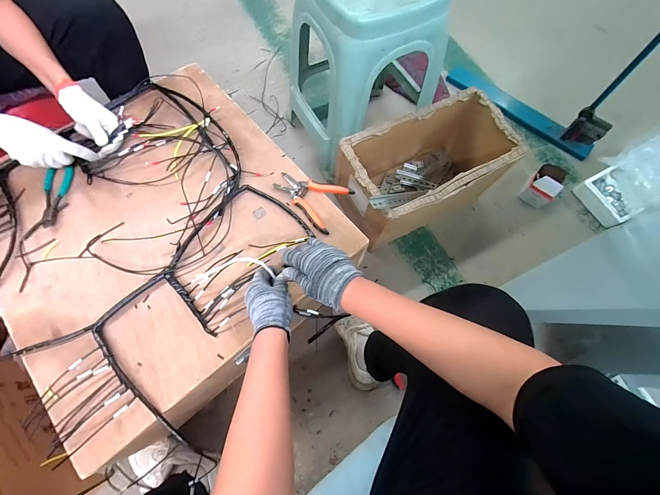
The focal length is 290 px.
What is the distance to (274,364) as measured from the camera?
361mm

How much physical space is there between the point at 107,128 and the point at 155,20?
1030 mm

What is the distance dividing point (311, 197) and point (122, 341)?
43.5 cm

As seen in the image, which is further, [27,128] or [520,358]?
[27,128]

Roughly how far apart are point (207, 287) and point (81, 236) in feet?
0.920

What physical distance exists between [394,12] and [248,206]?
495 millimetres

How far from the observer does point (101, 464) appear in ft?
1.453

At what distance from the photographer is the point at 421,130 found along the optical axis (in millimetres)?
836

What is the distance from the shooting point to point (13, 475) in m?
0.507

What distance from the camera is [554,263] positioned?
109.1 cm

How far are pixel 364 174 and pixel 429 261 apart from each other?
37.7 centimetres

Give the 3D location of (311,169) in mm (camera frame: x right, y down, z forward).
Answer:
(-65, -268, 1006)

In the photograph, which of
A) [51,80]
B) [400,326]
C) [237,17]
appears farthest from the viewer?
[237,17]

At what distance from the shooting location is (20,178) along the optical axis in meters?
0.606

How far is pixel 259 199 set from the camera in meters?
0.621

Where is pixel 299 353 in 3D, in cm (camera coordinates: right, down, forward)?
(-8.4, 28.8, 79.1)

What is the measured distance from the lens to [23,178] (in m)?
0.606

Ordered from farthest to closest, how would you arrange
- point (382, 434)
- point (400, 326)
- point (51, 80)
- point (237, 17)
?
1. point (237, 17)
2. point (51, 80)
3. point (382, 434)
4. point (400, 326)

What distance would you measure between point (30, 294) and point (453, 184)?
2.983 ft

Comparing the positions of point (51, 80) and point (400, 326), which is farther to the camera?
point (51, 80)

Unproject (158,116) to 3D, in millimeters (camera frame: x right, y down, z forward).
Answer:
(-390, -298, 665)

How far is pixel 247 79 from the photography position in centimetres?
112.6

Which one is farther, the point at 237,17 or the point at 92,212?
the point at 237,17
